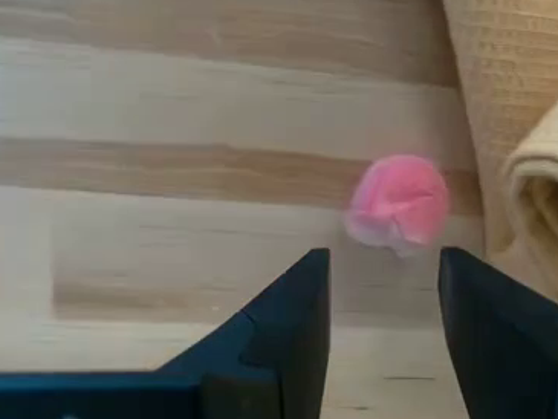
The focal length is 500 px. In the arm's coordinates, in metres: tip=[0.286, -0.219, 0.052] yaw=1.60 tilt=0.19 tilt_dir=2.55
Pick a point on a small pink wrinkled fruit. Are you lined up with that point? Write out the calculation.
Small pink wrinkled fruit: at (401, 199)
Going straight down, the gripper lands at: (367, 221)
Offset right in the picture ≈ 0.009 m
Offset up in the picture ≈ 0.007 m
Picture right, in the arm's axes = (cos(yaw), sin(yaw)) = (cos(1.60), sin(1.60)) = (-0.029, 1.000)
Picture up, in the arm's axes = (-sin(yaw), cos(yaw)) = (-1.000, -0.029)
Move = offset right × picture right + offset up × picture up = 0.009 × (-0.029, 1.000) + 0.007 × (-1.000, -0.029) = (-0.007, 0.009) m
Target = tip + move = (0.286, -0.219) + (-0.007, 0.009) = (0.279, -0.210) m
Distance to move = √((-0.007)² + 0.009²) = 0.011 m
Lined up (within 0.02 m)? 0.011 < 0.02, so yes
